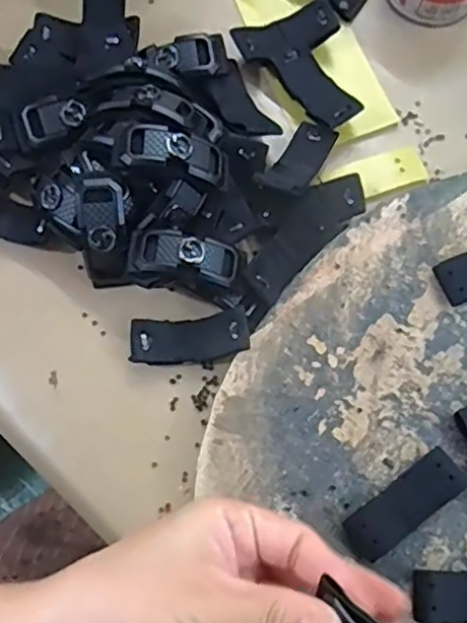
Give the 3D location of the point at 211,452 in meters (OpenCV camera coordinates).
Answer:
(-0.011, 0.076, 0.324)

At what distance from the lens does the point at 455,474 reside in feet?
1.027

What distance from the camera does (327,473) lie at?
322 mm

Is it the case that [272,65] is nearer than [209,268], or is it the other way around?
[209,268]

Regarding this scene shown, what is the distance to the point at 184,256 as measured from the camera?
33.7cm

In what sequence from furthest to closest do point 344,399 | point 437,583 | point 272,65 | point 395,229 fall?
1. point 272,65
2. point 395,229
3. point 344,399
4. point 437,583

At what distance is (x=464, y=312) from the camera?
0.352m

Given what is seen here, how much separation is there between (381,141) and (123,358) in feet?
0.693

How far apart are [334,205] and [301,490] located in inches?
6.58

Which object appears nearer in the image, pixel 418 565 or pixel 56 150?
pixel 418 565

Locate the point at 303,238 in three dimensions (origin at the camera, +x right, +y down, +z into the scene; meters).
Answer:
(0.041, -0.040, 0.369)

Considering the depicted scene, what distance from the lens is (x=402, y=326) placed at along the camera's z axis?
349 mm

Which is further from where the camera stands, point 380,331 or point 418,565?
point 380,331

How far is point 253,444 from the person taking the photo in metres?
0.326

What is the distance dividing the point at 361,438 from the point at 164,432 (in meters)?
0.108

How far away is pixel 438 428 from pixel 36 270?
0.248m

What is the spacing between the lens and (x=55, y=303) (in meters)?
0.367

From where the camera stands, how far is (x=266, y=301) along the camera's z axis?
0.352 metres

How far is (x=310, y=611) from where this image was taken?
0.643ft

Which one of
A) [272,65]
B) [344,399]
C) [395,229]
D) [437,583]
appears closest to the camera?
[437,583]

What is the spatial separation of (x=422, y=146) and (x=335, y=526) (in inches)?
9.57

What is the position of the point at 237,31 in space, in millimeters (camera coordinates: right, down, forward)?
(3, -172, 413)

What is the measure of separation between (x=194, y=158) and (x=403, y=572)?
0.243 meters
